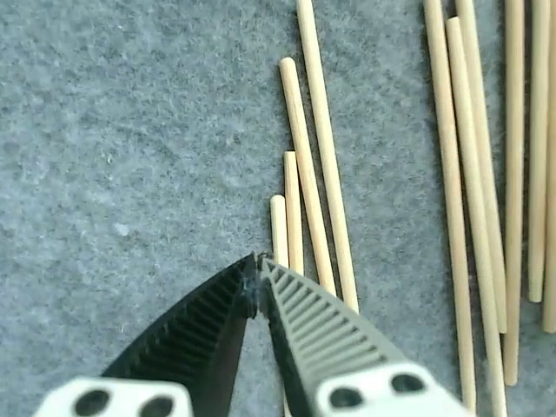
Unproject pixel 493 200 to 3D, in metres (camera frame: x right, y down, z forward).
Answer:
(0.085, -0.004, 0.155)

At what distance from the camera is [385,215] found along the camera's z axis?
6.11 inches

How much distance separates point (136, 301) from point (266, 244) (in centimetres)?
5.5

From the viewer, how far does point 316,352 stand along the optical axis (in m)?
0.085

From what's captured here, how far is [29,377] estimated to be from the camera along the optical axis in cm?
15.6

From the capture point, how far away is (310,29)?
0.137 metres

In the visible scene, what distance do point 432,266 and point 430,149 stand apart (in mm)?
48

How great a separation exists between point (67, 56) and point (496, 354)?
20.4 cm

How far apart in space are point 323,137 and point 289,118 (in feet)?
0.047

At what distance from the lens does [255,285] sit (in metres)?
0.111

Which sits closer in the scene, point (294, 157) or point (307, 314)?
point (307, 314)

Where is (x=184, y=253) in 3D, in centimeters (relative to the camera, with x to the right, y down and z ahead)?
(-3.6, 1.7, 15.0)

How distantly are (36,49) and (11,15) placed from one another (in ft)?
0.044

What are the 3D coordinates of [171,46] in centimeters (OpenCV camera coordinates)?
(-3.7, -5.6, 13.6)

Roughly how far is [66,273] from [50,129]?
0.053 meters

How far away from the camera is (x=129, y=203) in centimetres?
14.4

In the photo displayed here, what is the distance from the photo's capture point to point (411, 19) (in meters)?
0.142

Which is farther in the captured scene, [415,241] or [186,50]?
[415,241]

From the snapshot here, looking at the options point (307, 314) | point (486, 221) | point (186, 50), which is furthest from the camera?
point (486, 221)

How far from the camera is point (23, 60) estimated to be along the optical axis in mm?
133

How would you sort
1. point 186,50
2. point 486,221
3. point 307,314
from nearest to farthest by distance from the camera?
point 307,314
point 186,50
point 486,221

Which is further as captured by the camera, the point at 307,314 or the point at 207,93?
the point at 207,93

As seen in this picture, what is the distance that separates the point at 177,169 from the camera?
0.472 ft
